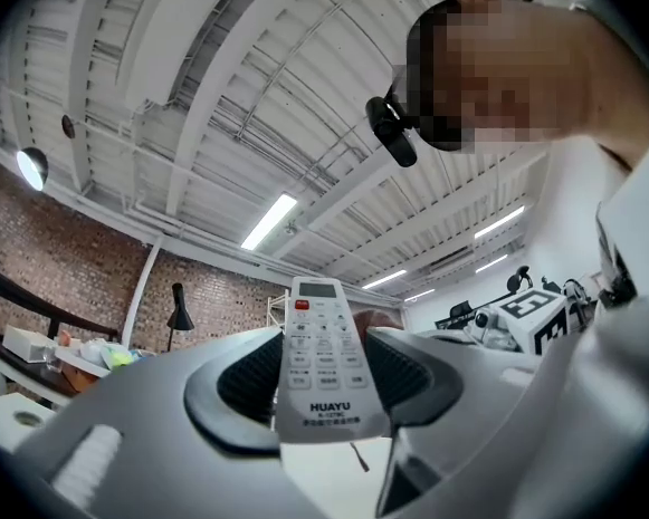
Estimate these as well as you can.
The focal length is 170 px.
point [292, 262] to point [256, 106] depth separation	2.71m
depth order point [305, 96] vs point [316, 248] - farther	point [316, 248]
point [218, 125] camera range	1.33m
point [256, 106]–point [305, 96] distance	0.51m
